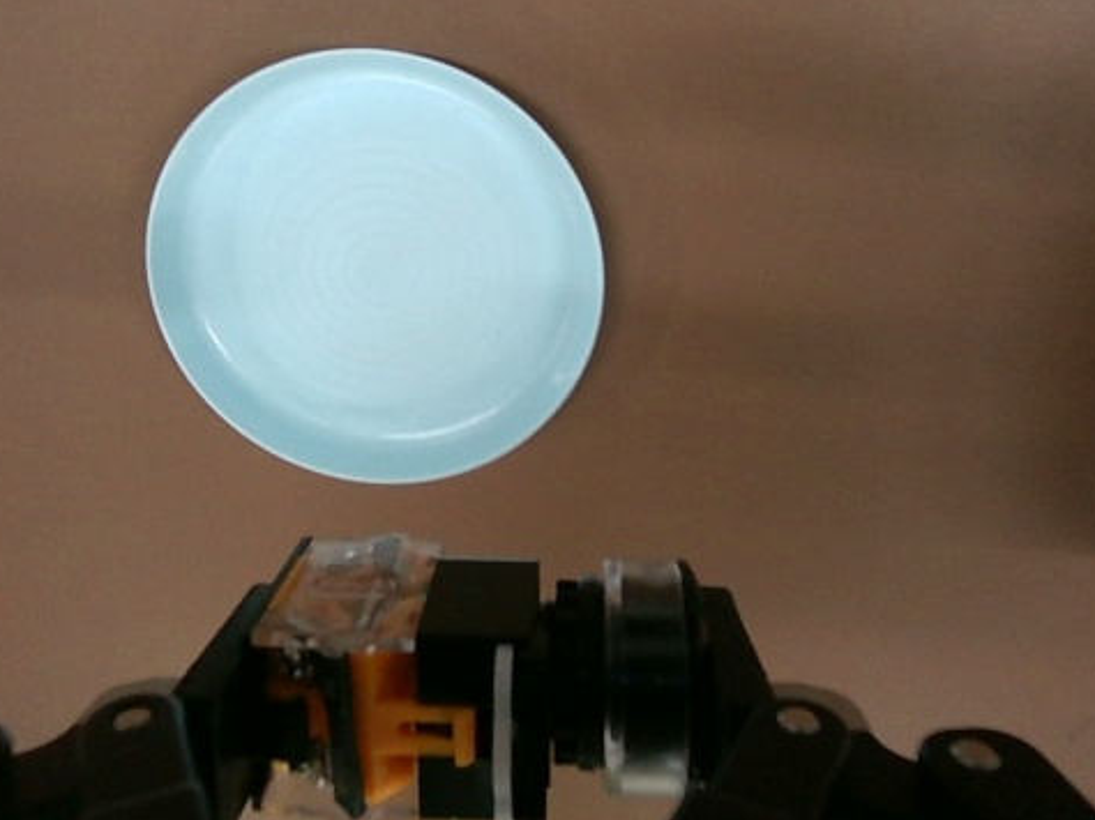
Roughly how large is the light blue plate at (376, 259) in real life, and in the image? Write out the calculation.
Physical span ≈ 18.5 cm
Edge pixels: (148, 266), (602, 266)
Span in pixels = 602 - 148 = 454 px
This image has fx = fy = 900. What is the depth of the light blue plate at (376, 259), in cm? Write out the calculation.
Distance from the camera = focal length × physical span / span in pixels = 900 × 18.5 / 454 = 36.7 cm
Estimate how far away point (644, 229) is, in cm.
37.2
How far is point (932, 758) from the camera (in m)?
0.10
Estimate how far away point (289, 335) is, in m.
0.39
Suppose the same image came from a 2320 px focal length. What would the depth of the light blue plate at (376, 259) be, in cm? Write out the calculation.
Distance from the camera = focal length × physical span / span in pixels = 2320 × 18.5 / 454 = 94.5 cm
